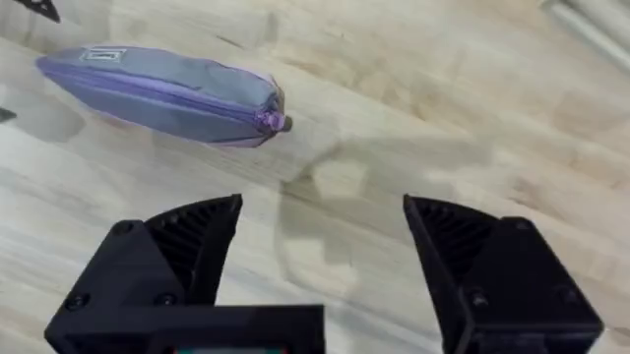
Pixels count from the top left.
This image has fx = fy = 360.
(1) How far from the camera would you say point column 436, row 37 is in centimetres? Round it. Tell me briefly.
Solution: It's about 39 cm away.
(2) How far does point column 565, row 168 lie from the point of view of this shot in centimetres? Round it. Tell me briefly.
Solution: The depth is 40 cm.
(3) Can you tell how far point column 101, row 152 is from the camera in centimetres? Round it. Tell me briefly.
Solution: It's about 41 cm away.
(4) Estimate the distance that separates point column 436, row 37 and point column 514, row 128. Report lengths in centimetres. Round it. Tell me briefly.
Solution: Roughly 13 cm in a straight line.
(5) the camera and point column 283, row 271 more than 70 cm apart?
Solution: No.
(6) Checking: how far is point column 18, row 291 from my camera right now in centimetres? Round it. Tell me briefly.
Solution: It's roughly 42 cm from the lens.
